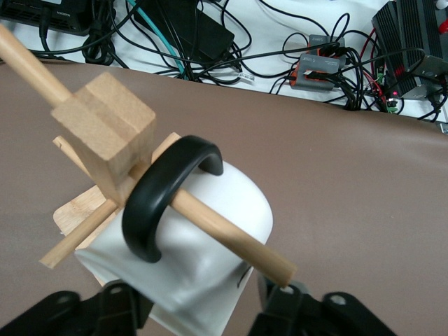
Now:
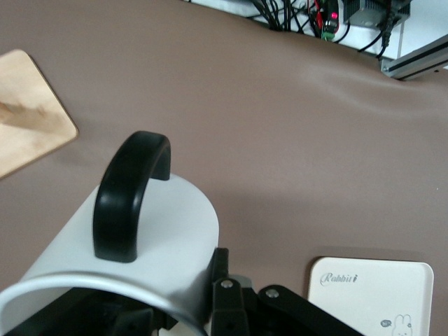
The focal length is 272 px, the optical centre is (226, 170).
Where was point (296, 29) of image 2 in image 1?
[365, 107]
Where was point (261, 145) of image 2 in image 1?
[370, 217]
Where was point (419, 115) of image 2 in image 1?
out of view
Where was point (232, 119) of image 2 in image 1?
[339, 194]
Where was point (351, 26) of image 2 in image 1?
[405, 100]
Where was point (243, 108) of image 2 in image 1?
[345, 183]
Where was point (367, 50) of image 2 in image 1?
[426, 117]
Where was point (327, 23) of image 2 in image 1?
[390, 100]
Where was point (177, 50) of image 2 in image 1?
[278, 136]
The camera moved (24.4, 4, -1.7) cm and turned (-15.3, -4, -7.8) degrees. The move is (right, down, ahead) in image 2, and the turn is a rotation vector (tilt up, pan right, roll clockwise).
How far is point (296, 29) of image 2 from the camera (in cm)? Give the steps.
Match in image 1: (365, 107)
Lens distortion: small
With the camera's turn undone = (365, 107) rotated by (15.3, 4, 7.8) degrees = (419, 44)
Disparity in x = 419 − 296 = 123 px
Pixels from centre = 419 − 226 = 193 px
Depth = (focal length × move right − pixels from centre × move ahead) ÷ disparity = (272 × 24.4 − 193 × (-1.7)) ÷ 123 = (6636.8 − (-328.1)) ÷ 123 = 6964.9 ÷ 123 = 56.6 cm
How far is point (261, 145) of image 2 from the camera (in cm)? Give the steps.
Match in image 1: (370, 217)
Lens distortion: small
With the camera's turn undone = (370, 217) rotated by (15.3, 4, 7.8) degrees = (389, 165)
Disparity in x = 389 − 261 = 128 px
Pixels from centre = 389 − 226 = 163 px
Depth = (focal length × move right − pixels from centre × move ahead) ÷ disparity = (272 × 24.4 − 163 × (-1.7)) ÷ 128 = (6636.8 − (-277.1)) ÷ 128 = 6913.9 ÷ 128 = 54.0 cm
